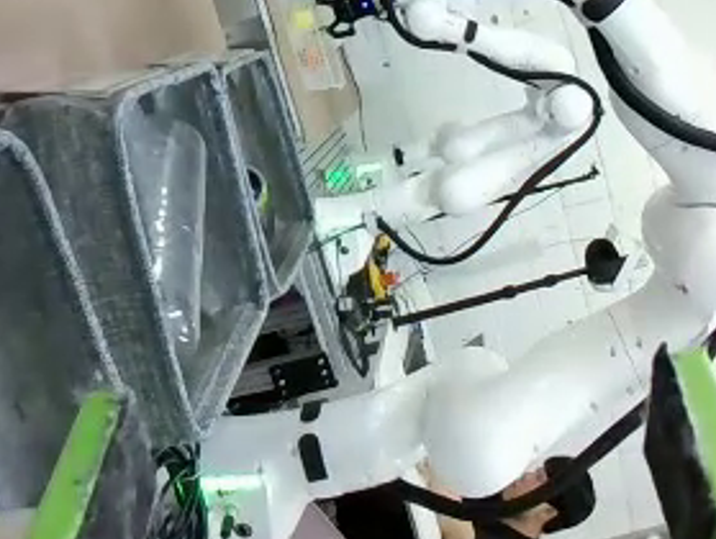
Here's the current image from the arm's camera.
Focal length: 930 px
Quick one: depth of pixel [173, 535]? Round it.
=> Approximately 3 feet
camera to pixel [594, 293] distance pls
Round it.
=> Approximately 12 feet
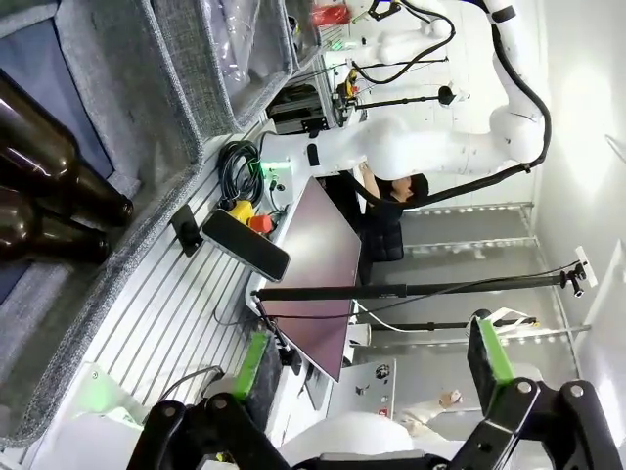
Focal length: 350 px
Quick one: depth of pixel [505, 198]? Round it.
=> Approximately 12 feet
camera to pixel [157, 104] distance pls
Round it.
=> Approximately 1 foot
